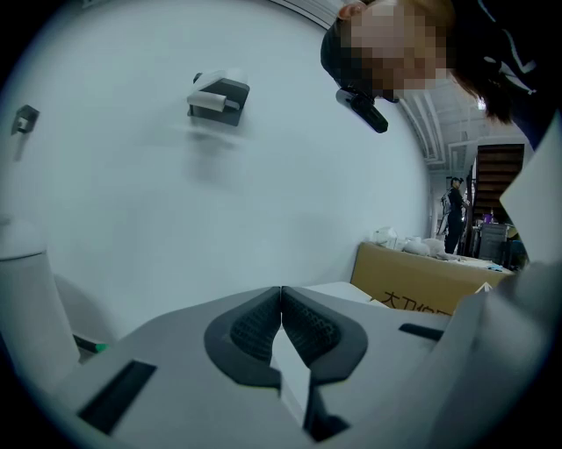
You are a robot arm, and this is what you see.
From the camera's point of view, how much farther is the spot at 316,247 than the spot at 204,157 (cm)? ~21.1 centimetres.
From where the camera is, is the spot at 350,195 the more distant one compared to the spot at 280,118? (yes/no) Yes.
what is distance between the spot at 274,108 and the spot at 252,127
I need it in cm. ~13.8 centimetres.
